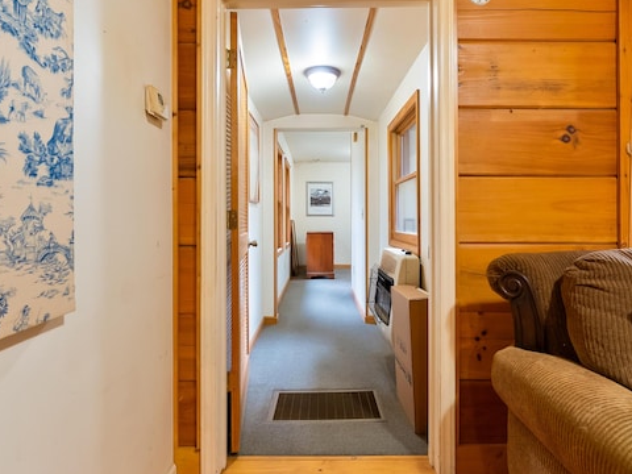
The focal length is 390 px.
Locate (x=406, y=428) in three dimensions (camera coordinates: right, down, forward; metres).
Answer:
(0.43, 0.91, 1.83)

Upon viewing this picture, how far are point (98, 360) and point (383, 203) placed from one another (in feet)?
9.69

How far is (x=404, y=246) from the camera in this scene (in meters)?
2.87

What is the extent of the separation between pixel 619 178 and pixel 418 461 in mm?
1361

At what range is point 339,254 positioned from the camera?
7951mm

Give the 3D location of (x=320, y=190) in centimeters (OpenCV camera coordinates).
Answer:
(10, -94, 778)

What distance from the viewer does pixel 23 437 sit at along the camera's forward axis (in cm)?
73

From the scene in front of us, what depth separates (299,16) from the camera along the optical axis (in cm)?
202

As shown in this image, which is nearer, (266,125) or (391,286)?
(391,286)

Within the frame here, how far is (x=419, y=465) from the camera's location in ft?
5.04

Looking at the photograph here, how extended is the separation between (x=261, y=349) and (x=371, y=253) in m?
1.54

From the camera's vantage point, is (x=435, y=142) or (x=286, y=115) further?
(x=286, y=115)

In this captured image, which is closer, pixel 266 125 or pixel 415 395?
pixel 415 395

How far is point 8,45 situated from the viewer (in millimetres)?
664

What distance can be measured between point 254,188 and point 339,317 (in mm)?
1589

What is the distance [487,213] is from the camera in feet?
4.82

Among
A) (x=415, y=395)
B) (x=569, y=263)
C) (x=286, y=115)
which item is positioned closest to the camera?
(x=569, y=263)

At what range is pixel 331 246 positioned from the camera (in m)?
6.59

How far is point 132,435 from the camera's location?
114cm

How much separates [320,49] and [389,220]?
1.57 m

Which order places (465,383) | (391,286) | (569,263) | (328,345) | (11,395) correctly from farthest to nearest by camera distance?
1. (328,345)
2. (391,286)
3. (465,383)
4. (569,263)
5. (11,395)

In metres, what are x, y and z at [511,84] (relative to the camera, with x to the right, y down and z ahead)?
(0.74, -0.58, 1.47)

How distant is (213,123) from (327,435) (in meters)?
1.44
